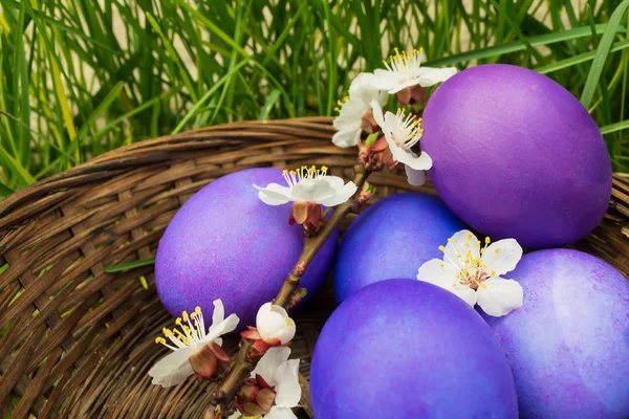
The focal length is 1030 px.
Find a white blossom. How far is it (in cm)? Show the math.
Pixel: (477, 272)
Opposite edges: (430, 260), (522, 290)
Apparent span = sqrt((522 - 430)**2 + (290 - 260)**2) = 97 px
Actual span ~ 2.5 cm
Distance = focal length * actual span / apparent span = 1030 * 2.5 / 97 = 26.5 cm
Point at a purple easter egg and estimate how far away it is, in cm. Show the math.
Pixel: (516, 156)
Opposite edges: (438, 89), (598, 223)
Apparent span = sqrt((598 - 438)**2 + (223 - 89)**2) = 209 px
Actual span ~ 5.4 cm
Distance = focal length * actual span / apparent span = 1030 * 5.4 / 209 = 26.6 cm
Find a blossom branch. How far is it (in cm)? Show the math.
Pixel: (286, 294)
Opposite edges: (215, 416), (364, 169)
Apparent span = sqrt((364 - 215)**2 + (416 - 169)**2) = 288 px
Actual span ~ 7.0 cm
Distance = focal length * actual span / apparent span = 1030 * 7.0 / 288 = 25.0 cm
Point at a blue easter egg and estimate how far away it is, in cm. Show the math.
Pixel: (233, 249)
Opposite edges: (155, 274), (335, 233)
Apparent span = sqrt((335 - 155)**2 + (274 - 233)**2) = 185 px
Actual span ~ 4.9 cm
Distance = focal length * actual span / apparent span = 1030 * 4.9 / 185 = 27.3 cm
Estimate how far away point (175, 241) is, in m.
0.279
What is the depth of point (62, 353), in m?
0.286
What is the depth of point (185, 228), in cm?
27.9
